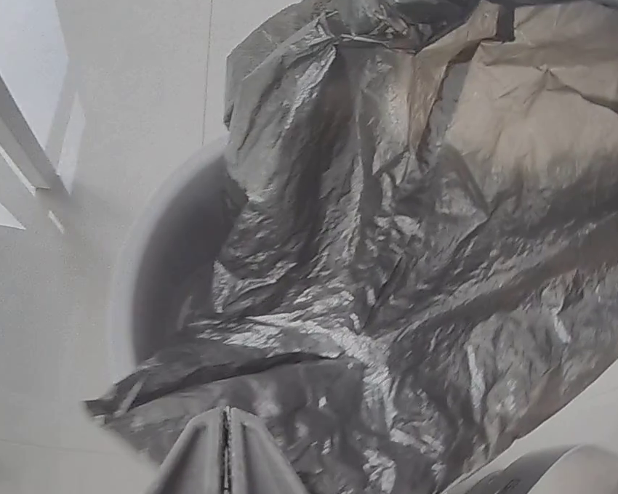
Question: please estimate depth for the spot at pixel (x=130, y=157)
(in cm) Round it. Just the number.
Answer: 41

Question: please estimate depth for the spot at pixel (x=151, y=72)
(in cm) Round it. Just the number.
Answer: 45

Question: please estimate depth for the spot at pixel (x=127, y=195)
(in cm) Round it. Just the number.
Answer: 40

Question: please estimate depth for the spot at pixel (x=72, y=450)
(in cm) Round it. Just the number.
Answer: 31

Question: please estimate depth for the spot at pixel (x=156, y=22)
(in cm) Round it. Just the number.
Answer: 47

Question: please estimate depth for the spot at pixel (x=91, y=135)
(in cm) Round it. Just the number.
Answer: 40

